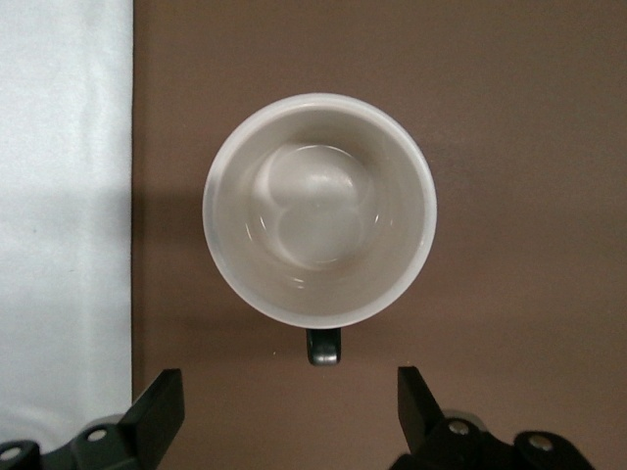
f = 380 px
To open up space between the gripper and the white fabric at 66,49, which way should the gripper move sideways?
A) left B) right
B
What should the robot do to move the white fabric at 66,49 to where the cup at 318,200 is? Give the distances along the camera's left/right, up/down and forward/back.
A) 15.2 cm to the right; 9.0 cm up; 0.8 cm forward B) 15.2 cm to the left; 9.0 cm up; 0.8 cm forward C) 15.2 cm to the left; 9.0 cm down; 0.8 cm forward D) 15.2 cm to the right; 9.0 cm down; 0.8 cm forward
D
